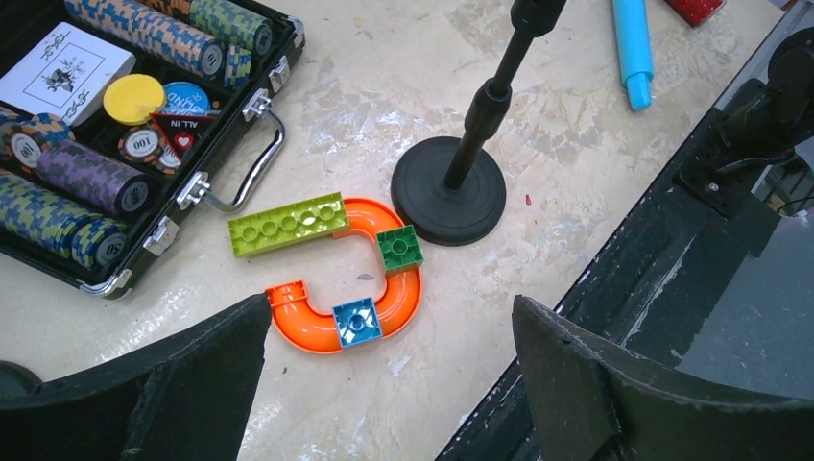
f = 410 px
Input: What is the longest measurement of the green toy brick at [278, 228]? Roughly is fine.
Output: I'd guess 4 inches.
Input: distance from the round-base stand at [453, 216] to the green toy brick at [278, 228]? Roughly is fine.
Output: I'd say 6 inches.
